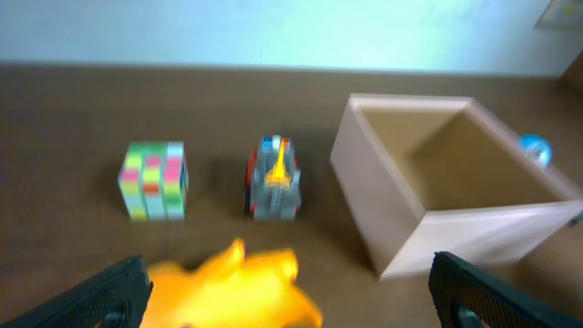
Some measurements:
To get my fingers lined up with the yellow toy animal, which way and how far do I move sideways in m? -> 0.04 m to the left
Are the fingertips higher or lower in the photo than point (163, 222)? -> lower
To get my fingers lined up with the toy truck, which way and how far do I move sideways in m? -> 0.02 m to the left
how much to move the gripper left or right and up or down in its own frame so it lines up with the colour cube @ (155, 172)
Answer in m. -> 0.14 m to the left, 0.06 m down
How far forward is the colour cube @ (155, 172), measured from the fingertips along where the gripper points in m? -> 0.19 m
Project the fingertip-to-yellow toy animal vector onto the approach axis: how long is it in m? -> 0.08 m
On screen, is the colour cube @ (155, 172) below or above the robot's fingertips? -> above
